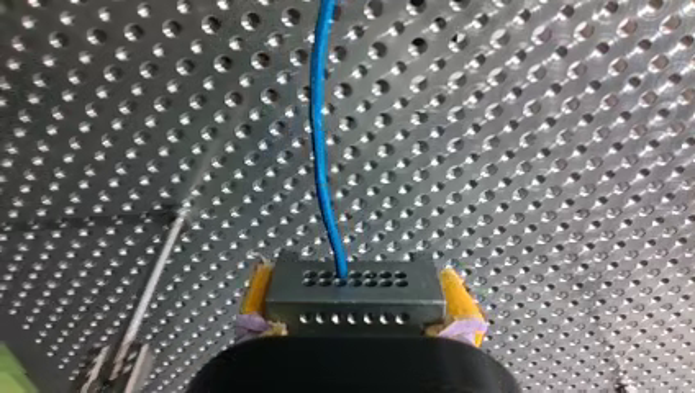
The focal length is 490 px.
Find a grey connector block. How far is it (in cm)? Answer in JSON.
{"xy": [387, 302], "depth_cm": 11.2}
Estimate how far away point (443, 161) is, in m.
0.293
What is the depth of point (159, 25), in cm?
24.4
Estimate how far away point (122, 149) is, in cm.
29.4
